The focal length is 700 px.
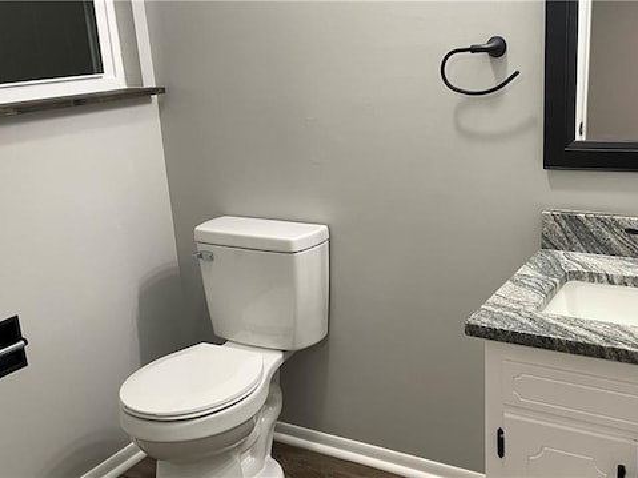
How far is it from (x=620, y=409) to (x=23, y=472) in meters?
1.69

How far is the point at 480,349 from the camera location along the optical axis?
2060 millimetres

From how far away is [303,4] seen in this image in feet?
6.83

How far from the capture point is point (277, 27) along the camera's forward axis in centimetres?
215

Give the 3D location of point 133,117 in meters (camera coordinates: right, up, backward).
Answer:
(-0.62, 0.41, -2.40)

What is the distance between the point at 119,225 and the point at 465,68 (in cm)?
124

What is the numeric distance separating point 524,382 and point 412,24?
1014 mm

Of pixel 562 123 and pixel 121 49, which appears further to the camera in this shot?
pixel 121 49

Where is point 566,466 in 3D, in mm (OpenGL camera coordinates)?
(511, -470, -1439)

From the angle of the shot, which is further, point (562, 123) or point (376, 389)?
point (376, 389)

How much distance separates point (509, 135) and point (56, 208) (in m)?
1.35

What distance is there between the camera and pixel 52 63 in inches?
93.8

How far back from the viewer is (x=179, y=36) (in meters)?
2.36

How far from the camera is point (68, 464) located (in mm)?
2278

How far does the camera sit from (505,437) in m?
1.50

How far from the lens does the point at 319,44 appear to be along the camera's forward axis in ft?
6.85

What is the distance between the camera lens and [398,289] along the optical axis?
215cm

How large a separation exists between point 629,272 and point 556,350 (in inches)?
16.7

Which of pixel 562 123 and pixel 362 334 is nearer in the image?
pixel 562 123

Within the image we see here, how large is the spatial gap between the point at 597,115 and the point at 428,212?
536 millimetres

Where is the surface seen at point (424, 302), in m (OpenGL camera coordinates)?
(0.32, -0.19, -2.12)
